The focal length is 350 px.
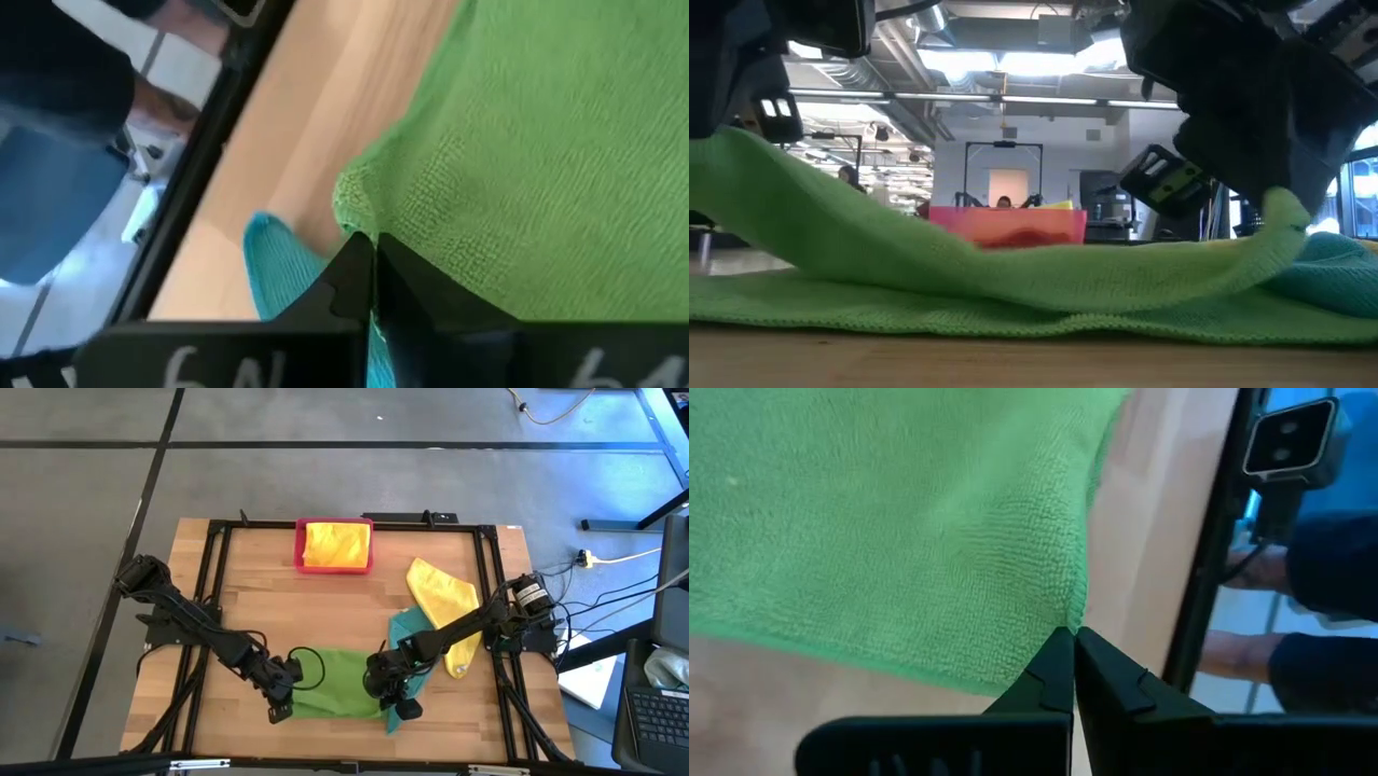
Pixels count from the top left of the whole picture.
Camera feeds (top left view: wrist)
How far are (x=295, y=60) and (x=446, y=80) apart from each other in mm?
88

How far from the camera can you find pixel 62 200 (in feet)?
2.778

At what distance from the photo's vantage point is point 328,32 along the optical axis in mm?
180

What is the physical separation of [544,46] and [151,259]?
22.2cm

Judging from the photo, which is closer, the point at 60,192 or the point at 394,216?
the point at 394,216

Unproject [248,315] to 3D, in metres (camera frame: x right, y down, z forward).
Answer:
(-0.046, 0.059, 0.170)

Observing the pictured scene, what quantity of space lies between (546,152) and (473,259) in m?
0.045

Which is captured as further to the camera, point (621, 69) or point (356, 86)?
point (356, 86)

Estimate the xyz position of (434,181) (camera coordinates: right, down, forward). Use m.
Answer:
(0.032, -0.004, 0.126)

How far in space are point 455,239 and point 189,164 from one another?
0.160 meters

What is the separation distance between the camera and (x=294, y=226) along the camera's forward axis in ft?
0.552

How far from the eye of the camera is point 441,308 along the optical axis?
63mm

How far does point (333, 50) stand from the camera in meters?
0.176

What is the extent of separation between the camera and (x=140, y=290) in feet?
0.673

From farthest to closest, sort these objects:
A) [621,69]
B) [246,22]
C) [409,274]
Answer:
[246,22]
[621,69]
[409,274]

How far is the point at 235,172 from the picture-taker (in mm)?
193

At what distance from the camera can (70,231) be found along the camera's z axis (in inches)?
34.07
